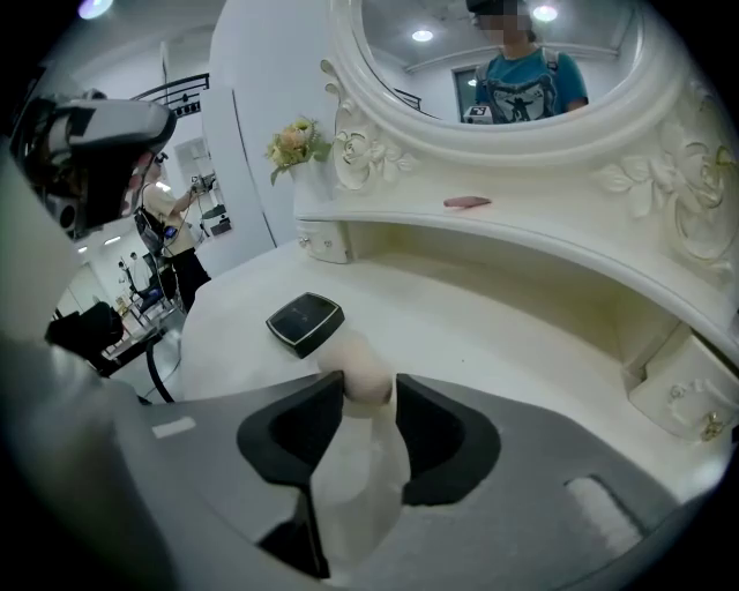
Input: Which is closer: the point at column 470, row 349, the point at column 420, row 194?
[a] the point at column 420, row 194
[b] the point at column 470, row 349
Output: [b] the point at column 470, row 349
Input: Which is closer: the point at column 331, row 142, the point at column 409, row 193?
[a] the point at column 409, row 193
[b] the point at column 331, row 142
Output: [a] the point at column 409, row 193
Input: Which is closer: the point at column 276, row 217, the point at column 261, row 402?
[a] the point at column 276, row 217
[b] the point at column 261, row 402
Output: [b] the point at column 261, row 402
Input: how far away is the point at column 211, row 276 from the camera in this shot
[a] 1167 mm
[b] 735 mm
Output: [a] 1167 mm
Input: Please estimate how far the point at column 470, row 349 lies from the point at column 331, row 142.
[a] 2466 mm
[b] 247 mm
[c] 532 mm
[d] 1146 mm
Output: [c] 532 mm
